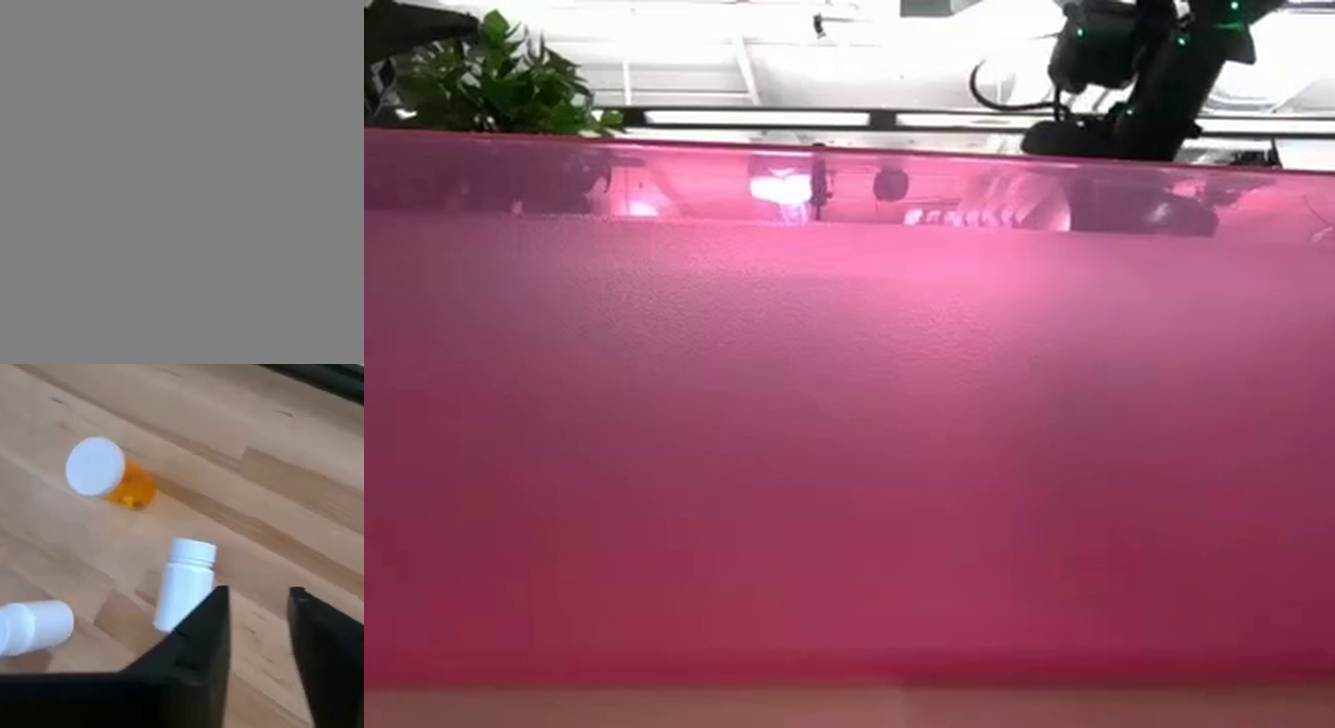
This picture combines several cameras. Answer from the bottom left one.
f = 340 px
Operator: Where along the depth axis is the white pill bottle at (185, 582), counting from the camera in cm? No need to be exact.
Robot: Somewhere near 25 centimetres.
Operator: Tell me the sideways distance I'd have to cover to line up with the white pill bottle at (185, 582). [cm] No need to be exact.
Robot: 5 centimetres left, roughly.
